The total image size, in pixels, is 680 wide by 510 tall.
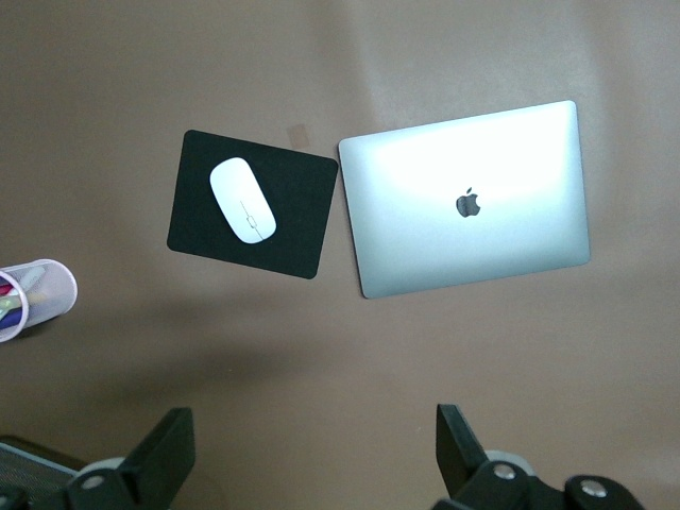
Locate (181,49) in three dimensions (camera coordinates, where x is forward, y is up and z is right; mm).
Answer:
(519, 267, -206)

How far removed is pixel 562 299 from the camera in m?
0.55

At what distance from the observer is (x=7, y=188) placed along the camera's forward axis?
550 millimetres

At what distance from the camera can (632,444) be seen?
1.873 ft

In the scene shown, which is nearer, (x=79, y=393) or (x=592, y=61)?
(x=592, y=61)

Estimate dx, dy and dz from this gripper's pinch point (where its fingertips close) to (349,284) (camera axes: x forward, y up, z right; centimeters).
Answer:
(38.8, 2.9, 1.8)

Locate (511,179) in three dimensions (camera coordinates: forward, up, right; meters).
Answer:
(0.523, 0.103, 0.215)

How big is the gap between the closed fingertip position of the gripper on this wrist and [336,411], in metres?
0.44

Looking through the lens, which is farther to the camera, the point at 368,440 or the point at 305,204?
the point at 368,440

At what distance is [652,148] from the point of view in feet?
1.70

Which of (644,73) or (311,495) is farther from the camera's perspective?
(311,495)

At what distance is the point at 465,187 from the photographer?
0.53 meters

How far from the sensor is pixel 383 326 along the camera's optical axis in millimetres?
559

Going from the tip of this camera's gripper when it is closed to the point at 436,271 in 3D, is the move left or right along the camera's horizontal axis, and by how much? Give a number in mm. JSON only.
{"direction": "right", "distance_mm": 132}

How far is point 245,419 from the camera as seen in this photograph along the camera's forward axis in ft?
1.91

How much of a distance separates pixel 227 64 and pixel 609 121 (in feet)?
1.60

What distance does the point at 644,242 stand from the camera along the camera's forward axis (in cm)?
53.4

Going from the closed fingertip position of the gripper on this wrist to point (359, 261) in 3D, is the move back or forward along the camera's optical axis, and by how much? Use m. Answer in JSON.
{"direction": "forward", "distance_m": 0.380}

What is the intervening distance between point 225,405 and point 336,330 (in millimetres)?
192

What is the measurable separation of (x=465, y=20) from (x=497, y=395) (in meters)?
0.49

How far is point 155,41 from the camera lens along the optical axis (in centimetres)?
51.9

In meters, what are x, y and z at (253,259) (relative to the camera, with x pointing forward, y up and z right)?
(0.552, 0.000, -0.120)

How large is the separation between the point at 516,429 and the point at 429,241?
0.967ft

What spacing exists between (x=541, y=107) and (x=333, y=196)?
0.931 ft

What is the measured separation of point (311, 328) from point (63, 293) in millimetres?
337
